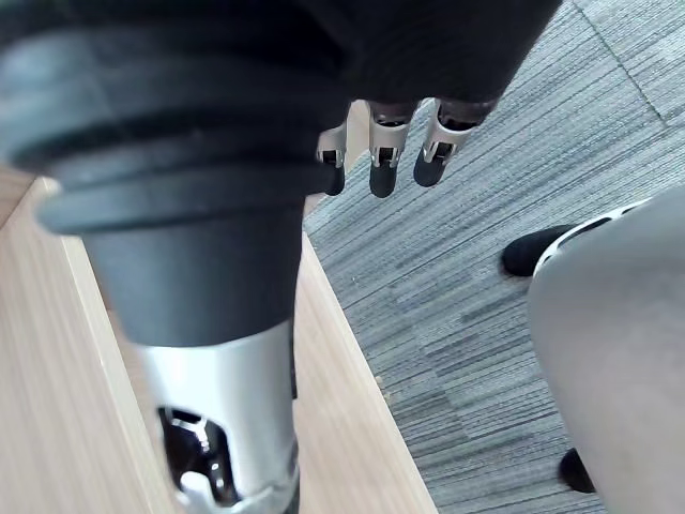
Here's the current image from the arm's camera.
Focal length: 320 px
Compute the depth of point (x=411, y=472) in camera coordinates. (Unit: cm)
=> 59.6 cm from the camera.
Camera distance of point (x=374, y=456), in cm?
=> Approximately 58.8 cm.
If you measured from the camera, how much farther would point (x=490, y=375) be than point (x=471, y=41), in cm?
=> Something like 49.8 cm.
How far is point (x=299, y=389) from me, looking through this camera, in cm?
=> Point (x=299, y=389) sits about 65.9 cm away.
